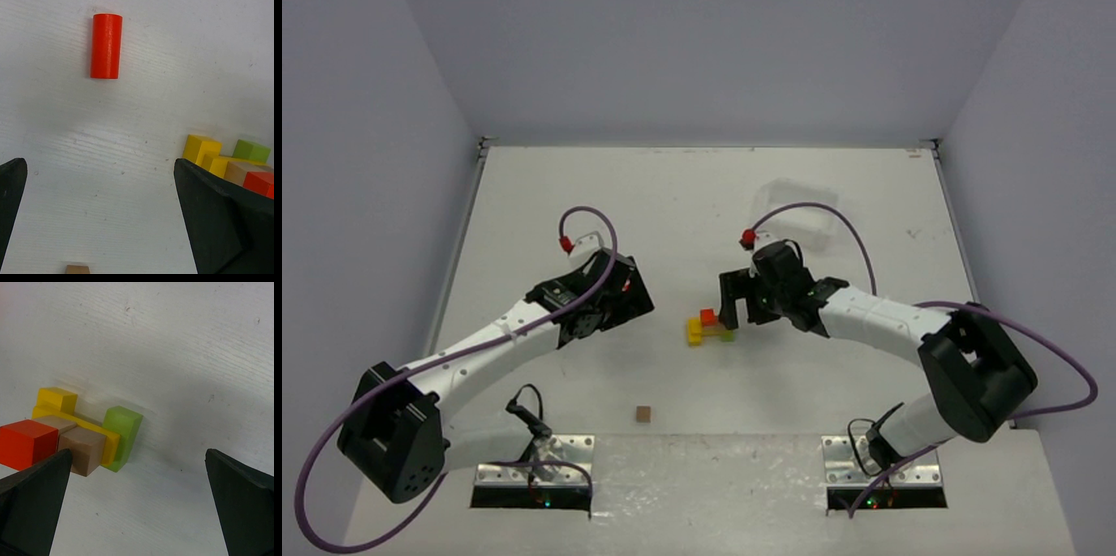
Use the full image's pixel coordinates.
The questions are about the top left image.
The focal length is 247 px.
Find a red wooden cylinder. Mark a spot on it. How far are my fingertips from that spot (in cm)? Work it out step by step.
Where the fingertips would meet: pixel (97, 175), depth ~ 14.8 cm
Red wooden cylinder: pixel (105, 46), depth ~ 19.9 cm
Forward = object depth - fingertip depth = 19.9 - 14.8 = 5.1 cm
Right of the fingertips ~ 0.4 cm
Down from the fingertips ~ -9.6 cm
Straight-line distance = sqrt(forward**2 + right**2 + down**2) = sqrt(5.1**2 + 0.4**2 + (-9.6)**2) = 10.9 cm
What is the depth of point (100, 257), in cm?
27.9
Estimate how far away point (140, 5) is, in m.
0.216
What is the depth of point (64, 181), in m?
0.242
